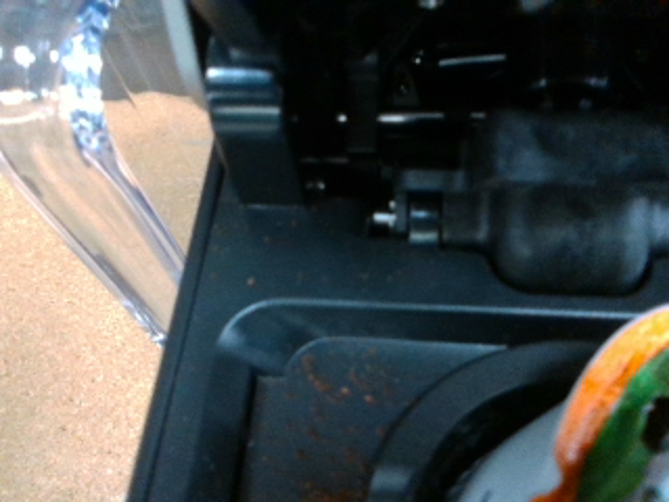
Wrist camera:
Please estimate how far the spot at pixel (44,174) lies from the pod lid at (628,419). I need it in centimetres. about 12.6 centimetres
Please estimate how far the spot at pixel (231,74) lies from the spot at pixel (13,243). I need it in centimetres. about 40.8 centimetres
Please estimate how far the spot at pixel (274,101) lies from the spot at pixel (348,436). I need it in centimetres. about 4.9 centimetres
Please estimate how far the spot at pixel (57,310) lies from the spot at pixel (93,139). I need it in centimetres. about 31.1 centimetres
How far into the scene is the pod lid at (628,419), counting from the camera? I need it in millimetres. about 63 millimetres
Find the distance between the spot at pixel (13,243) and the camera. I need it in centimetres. about 43.9 centimetres
